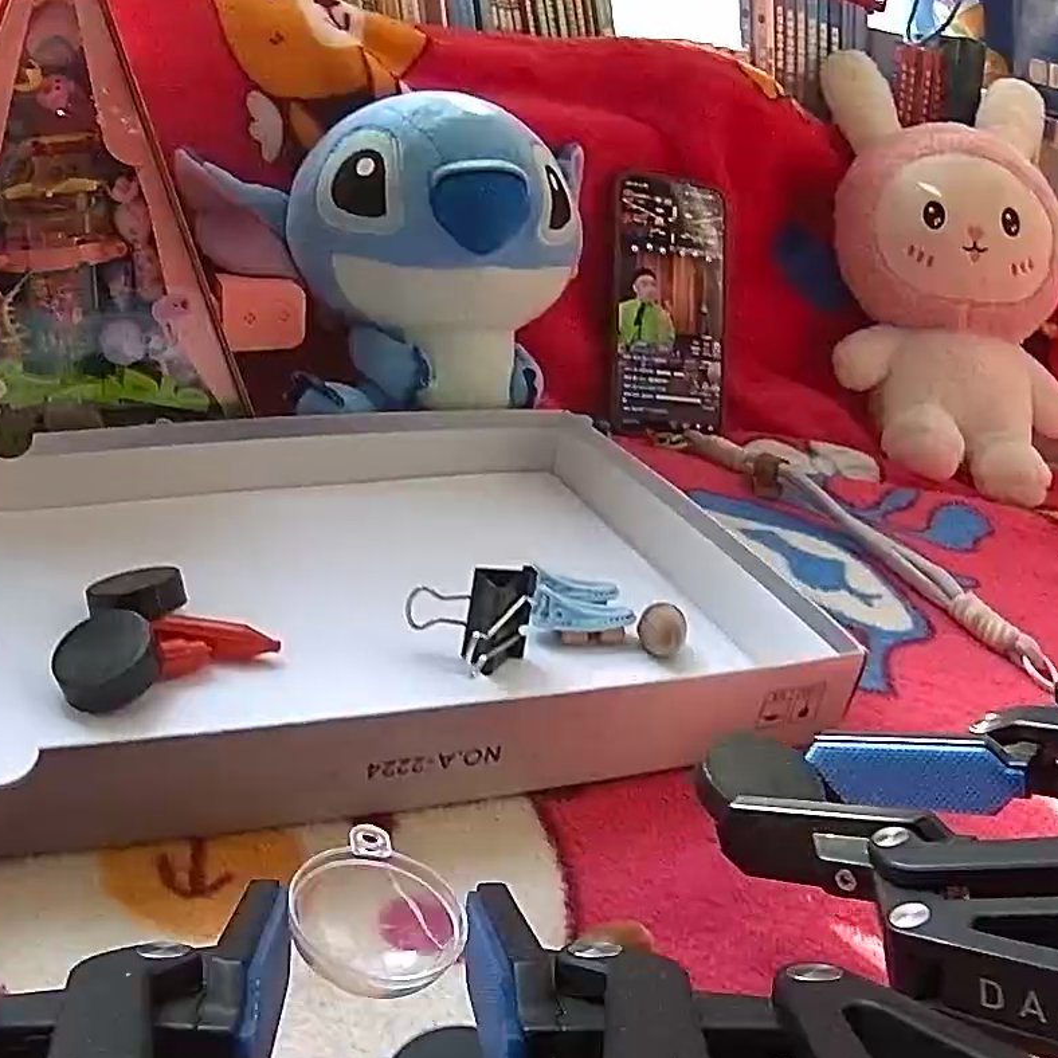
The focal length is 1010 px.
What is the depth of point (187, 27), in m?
0.44
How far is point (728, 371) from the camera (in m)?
0.58
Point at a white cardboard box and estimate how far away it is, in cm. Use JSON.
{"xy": [257, 765], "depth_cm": 24.1}
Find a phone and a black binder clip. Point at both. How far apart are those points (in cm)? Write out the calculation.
Phone: at (669, 302), depth ≈ 55.8 cm
Black binder clip: at (492, 618), depth ≈ 32.0 cm
Gap across the image ≈ 24.4 cm
Depth gap = 55.8 - 32.0 = 23.8 cm
Straight-line distance = √(gap across the image² + depth gap²) = √(24.4² + 23.8²) = 34.1 cm
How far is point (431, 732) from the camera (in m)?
0.25
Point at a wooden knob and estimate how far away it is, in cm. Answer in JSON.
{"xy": [662, 627], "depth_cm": 34.2}
